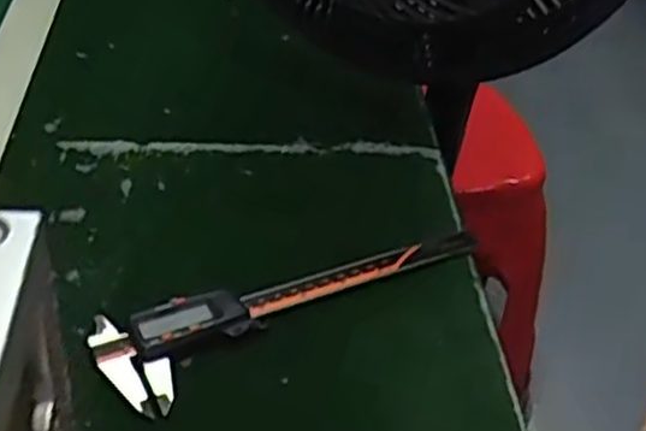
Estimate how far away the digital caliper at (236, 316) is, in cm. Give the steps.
Edge pixels: (86, 339), (470, 251)
Actual span ≈ 22.1 cm
Apparent span = √((470 − 86)² + (339 − 251)²) = 394 px
Focal length ≈ 880 px
Depth = focal length × actual span ÷ apparent span = 880 × 22.1 ÷ 394 = 49.4 cm
